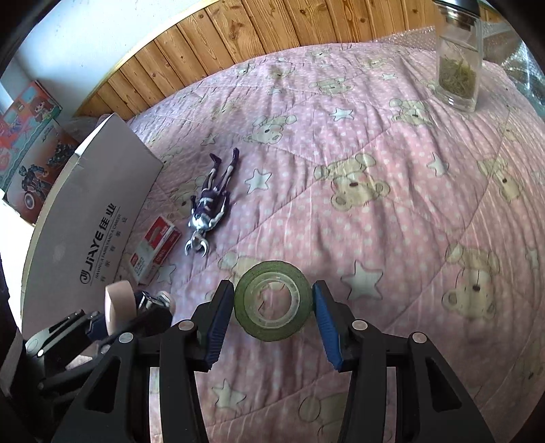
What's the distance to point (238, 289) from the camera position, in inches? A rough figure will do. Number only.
5
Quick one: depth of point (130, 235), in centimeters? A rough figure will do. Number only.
23
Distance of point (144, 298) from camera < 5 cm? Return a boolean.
False
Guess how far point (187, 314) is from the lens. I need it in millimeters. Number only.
156
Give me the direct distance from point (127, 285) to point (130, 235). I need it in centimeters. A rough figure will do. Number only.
17
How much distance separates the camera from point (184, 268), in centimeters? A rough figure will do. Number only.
18
